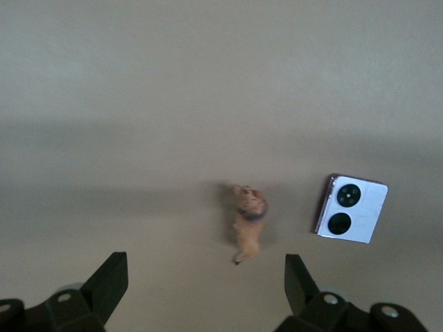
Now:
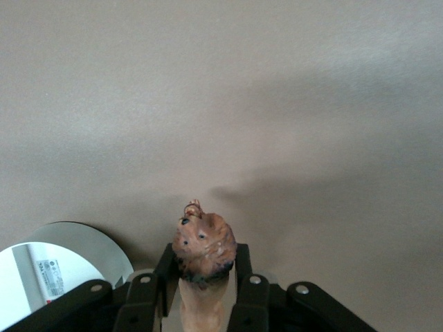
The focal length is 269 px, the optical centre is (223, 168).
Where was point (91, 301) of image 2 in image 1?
on the gripper
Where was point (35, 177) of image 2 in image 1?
out of view
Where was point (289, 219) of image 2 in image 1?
[7, 104]
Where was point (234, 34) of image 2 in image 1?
out of view
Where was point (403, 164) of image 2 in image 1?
[87, 83]
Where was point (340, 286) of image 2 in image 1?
[43, 164]
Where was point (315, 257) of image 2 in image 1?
[26, 138]
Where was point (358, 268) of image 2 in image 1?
[56, 152]
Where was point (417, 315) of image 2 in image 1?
[95, 196]
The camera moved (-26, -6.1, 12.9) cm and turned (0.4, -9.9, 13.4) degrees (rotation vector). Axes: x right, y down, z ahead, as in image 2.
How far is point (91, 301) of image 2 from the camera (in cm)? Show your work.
Match in image 1: it moves with the camera, so can't triangulate
Depth by eye ~ 10.2 cm
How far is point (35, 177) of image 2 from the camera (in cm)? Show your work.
Match in image 1: out of view, so can't triangulate
Depth by eye ~ 23.0 cm
